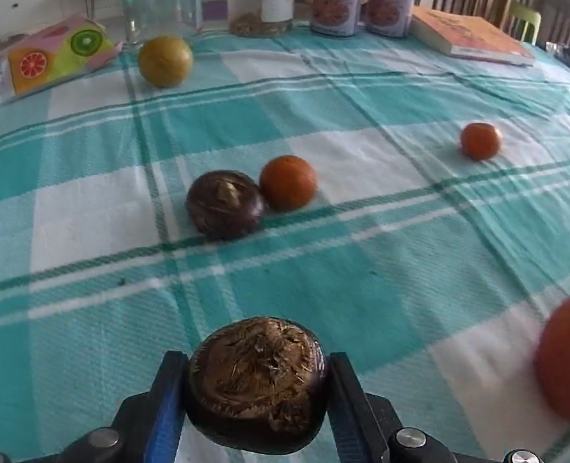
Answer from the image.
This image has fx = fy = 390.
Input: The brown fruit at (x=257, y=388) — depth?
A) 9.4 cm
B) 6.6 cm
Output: A) 9.4 cm
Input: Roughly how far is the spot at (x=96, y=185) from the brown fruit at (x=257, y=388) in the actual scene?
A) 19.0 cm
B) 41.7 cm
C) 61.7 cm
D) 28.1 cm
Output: A) 19.0 cm
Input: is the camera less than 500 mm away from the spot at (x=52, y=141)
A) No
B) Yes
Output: B) Yes
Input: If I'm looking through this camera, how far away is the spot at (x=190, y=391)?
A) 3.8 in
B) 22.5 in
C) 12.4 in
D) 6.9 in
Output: A) 3.8 in
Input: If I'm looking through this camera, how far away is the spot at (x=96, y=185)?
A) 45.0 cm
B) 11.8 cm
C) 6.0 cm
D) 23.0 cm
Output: D) 23.0 cm
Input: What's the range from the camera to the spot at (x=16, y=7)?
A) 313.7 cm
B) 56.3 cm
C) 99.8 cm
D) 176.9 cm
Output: D) 176.9 cm
